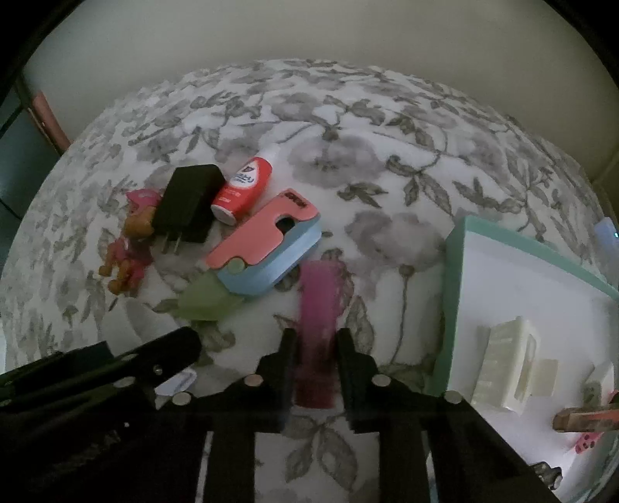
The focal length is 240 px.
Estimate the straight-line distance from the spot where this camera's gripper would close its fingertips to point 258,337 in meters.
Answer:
0.032

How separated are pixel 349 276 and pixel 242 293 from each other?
0.204ft

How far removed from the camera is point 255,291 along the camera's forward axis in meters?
0.126

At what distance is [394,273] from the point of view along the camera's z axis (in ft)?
0.457

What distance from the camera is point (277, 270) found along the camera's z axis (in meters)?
0.129

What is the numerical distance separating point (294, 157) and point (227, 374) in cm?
16.7

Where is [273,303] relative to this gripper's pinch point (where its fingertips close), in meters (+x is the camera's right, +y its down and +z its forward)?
(-0.024, -0.019, 0.007)

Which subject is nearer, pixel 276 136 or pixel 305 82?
pixel 276 136

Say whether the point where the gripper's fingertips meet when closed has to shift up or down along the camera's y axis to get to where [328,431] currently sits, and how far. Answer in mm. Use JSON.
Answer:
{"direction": "down", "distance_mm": 48}

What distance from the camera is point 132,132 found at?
0.814 feet

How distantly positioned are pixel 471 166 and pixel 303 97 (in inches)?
7.81

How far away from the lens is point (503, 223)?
15.0cm

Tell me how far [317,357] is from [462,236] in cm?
10.2

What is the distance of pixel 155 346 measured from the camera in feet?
0.277

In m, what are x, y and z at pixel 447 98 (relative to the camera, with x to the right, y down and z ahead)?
(0.192, -0.251, 0.232)

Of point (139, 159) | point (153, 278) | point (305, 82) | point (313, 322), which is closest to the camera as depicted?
point (313, 322)

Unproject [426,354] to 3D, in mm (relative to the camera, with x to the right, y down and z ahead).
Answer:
(65, 47, 120)

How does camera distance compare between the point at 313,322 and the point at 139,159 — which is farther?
the point at 139,159

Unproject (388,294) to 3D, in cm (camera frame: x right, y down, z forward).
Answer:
(4.4, 1.3, 13.5)

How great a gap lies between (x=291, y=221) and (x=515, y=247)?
154mm

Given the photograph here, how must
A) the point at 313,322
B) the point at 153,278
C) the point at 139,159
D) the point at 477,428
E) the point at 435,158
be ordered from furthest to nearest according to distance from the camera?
1. the point at 139,159
2. the point at 435,158
3. the point at 153,278
4. the point at 313,322
5. the point at 477,428

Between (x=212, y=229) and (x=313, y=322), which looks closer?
(x=313, y=322)

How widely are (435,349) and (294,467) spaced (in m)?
0.105

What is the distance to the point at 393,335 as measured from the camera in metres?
0.126

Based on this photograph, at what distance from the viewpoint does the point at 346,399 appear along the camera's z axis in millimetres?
75

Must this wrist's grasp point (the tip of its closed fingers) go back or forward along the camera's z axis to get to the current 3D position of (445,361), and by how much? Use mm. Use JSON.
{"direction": "back", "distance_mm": 32}

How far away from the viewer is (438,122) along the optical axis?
0.660ft
